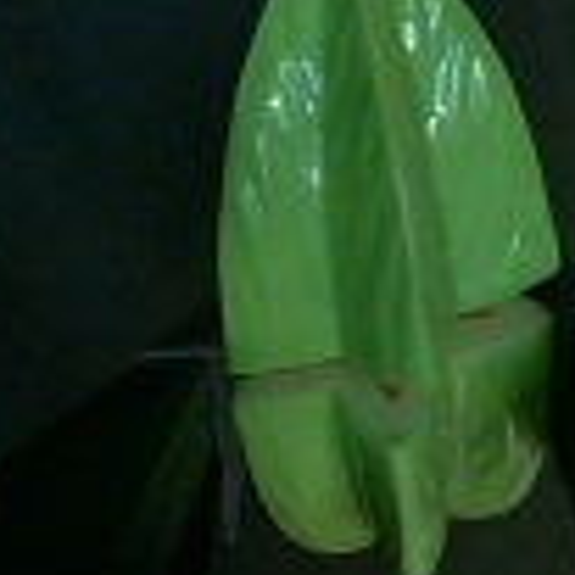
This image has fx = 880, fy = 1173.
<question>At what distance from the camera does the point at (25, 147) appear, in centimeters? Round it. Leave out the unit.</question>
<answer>17</answer>
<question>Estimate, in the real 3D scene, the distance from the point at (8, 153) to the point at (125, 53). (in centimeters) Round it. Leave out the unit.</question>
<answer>3</answer>
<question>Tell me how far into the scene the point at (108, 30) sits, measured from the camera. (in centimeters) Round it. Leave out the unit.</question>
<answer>17</answer>
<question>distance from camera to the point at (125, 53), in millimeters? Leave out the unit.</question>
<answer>167</answer>
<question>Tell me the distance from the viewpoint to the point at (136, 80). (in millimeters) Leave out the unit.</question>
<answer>169</answer>
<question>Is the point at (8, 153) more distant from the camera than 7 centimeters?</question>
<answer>yep</answer>
